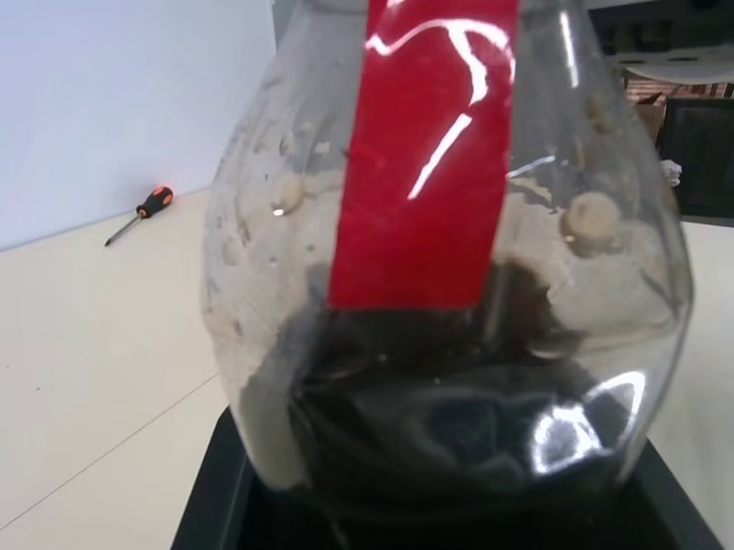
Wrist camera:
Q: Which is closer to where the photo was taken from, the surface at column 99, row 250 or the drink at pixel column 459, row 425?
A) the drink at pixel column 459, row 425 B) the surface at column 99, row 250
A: A
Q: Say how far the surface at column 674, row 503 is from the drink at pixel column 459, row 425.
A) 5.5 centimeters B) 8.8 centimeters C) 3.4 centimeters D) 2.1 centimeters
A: C
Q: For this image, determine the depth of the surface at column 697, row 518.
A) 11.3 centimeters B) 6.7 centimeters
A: B
